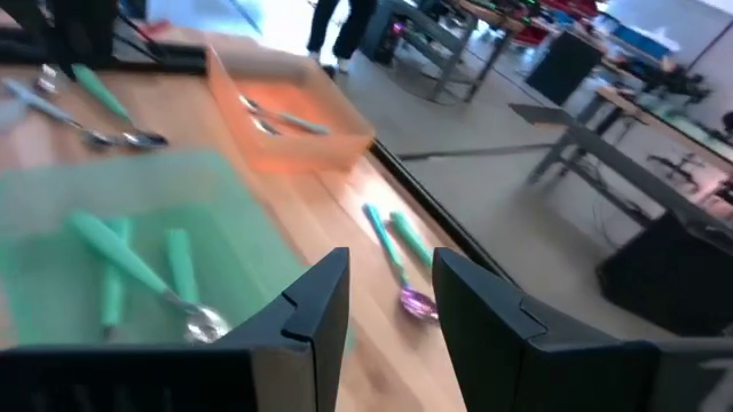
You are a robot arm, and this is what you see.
Prompt: In the direction the gripper is pointing, how far off is the patterned teal handle at 179,240?
Options: 60 mm | 31 mm | 117 mm | 225 mm
Response: 225 mm

Prompt: Tell me how far the end effector's fingertips are from the green tray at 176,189.
Options: 372 mm | 538 mm | 1121 mm | 776 mm
Response: 372 mm

Prompt: What's the spacing between the jaw tips and the teal-handled utensil at 418,303?
Options: 318 mm | 483 mm
Response: 318 mm

Prompt: so is the patterned teal handle at 179,240 left of the tool tip or what
Options: No | Yes
Response: Yes

